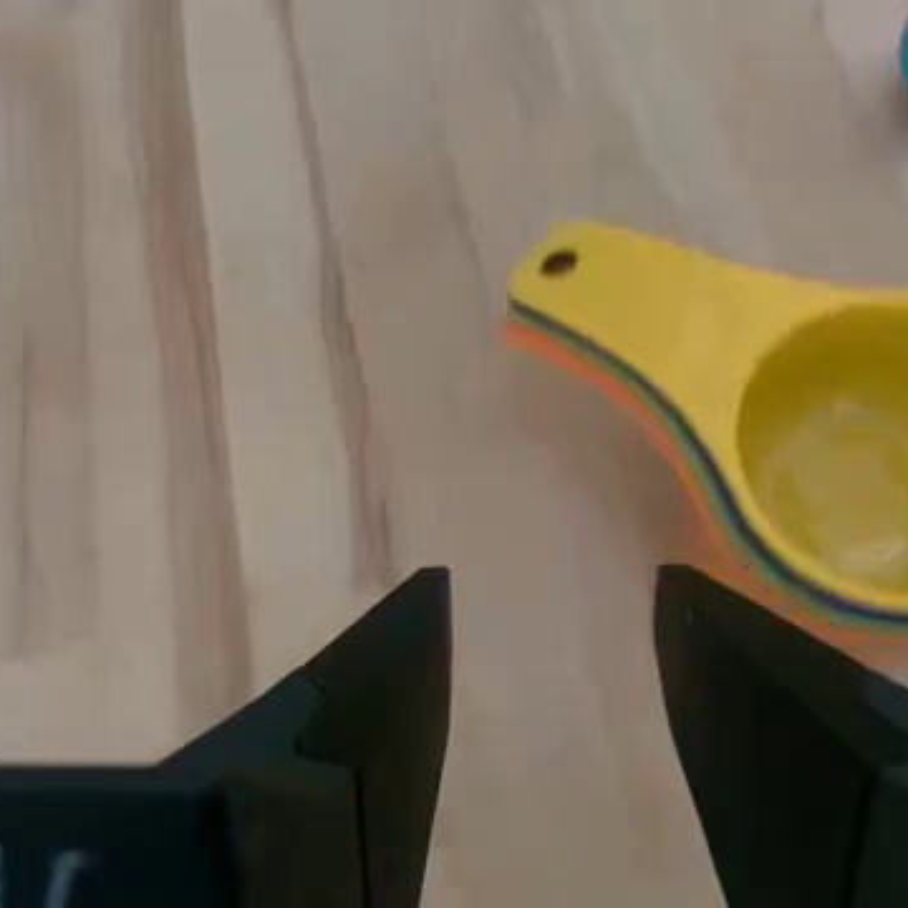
The fingertips would draw even with the yellow cup after a forward move of 8.5 centimeters.
Lining my fingers up with the yellow cup takes a sideways move of 8.1 centimeters right.
